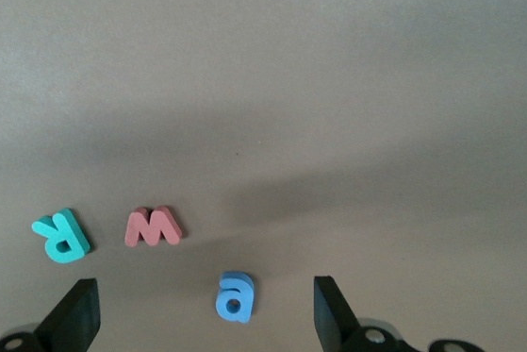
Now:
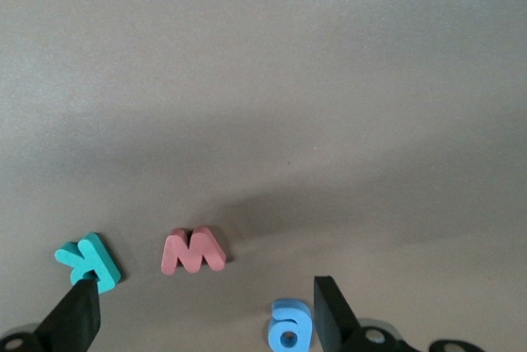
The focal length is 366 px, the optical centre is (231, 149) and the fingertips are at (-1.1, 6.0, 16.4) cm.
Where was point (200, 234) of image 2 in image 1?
[159, 212]
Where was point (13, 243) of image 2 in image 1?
out of view
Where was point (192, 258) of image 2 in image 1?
[152, 233]
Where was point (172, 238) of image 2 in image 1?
[135, 215]
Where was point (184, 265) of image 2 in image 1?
[144, 239]
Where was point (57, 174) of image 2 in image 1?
[36, 155]
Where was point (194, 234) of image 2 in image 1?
[154, 212]
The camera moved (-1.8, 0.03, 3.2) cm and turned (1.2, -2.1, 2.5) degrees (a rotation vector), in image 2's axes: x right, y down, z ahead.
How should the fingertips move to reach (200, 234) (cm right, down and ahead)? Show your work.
Same point in image 1: (159, 212)
Lens distortion: small
With the camera's turn undone = (159, 212) rotated by (-1.2, 2.1, -2.5) degrees = (176, 222)
Parallax in x = 176 - 200 = -24 px
Pixels from centre = 176 - 231 = -55 px
Depth = (focal length · move right - pixels from centre · move ahead) / parallax = (366 · (-1.8) - (-55) · 3.2) / (-24) = (-658.8 - (-176)) / (-24) = -482.8 / (-24) = 20.1 cm
Right of the camera = (x - centre x) · depth / focal length = (200 - 231) · 20.1 / 366 = -1.7 cm
Down from the camera = (y - centre y) · depth / focal length = (234 - 149) · 20.1 / 366 = 4.7 cm
Offset = (right, down, depth) - fingertips = (-1.7, 4.7, 20.1) - (-1.1, 6.0, 16.4) = (-0.6, -1.3, 3.7) cm
If I closed now, would that point be between the fingertips? no
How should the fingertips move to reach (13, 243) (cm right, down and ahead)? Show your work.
Same point in image 1: out of view, so can't triangulate
Estimated depth ≈ 21.5 cm
Right of the camera = (x - centre x) · depth / focal length = (13 - 231) · 21.5 / 366 = -12.8 cm
Down from the camera = (y - centre y) · depth / focal length = (243 - 149) · 21.5 / 366 = 5.5 cm
Offset = (right, down, depth) - fingertips = (-12.8, 5.5, 21.5) - (-1.1, 6.0, 16.4) = (-11.7, -0.5, 5.1) cm
If I closed now, would that point be between the fingertips? no
